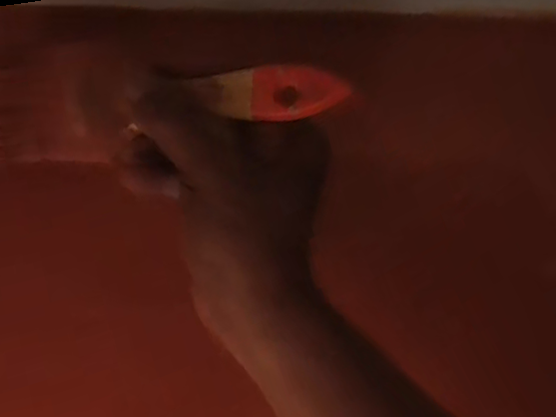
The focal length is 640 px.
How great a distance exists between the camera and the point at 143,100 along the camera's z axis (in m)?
0.310

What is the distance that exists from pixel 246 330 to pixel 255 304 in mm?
14

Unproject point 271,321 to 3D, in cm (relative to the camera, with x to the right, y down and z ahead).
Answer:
(-0.3, 5.2, 29.3)

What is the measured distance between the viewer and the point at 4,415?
16.18 inches

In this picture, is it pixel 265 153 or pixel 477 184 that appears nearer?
pixel 265 153

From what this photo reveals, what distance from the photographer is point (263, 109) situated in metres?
0.302

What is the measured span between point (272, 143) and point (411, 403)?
0.136m

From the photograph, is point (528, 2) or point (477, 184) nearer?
point (528, 2)

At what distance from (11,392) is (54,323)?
5.0cm

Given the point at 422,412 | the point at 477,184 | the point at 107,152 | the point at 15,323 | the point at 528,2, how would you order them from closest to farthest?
the point at 422,412, the point at 107,152, the point at 15,323, the point at 528,2, the point at 477,184

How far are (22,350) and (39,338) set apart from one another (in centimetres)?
1.3

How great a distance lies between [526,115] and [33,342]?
15.60 inches

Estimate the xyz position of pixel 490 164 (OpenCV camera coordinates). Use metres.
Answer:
(0.181, -0.038, 0.549)

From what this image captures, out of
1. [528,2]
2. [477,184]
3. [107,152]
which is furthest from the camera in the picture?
[477,184]

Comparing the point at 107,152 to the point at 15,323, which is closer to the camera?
the point at 107,152

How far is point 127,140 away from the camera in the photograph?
1.095ft

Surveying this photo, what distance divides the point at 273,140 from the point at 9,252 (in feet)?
0.682

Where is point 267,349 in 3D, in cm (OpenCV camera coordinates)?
(-0.5, 6.5, 29.6)

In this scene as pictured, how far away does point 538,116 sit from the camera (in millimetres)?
492

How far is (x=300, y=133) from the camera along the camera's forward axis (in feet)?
1.022

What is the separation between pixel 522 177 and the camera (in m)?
0.527

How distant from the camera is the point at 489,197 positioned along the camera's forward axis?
1.845ft

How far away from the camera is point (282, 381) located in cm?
29.5
